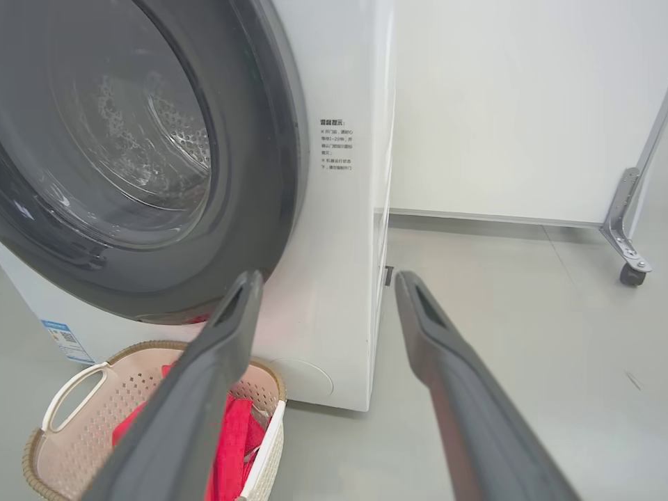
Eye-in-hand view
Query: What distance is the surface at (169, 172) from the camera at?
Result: Somewhere near 41.3 centimetres.
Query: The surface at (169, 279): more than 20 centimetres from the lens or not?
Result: yes
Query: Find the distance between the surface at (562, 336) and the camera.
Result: About 71.6 centimetres.
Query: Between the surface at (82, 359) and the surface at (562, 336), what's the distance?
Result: My estimate is 97.8 centimetres.
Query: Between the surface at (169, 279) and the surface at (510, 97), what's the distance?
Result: Approximately 87.9 centimetres.
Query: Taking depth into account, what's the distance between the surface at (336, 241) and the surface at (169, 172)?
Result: Best guess: 22.5 centimetres.
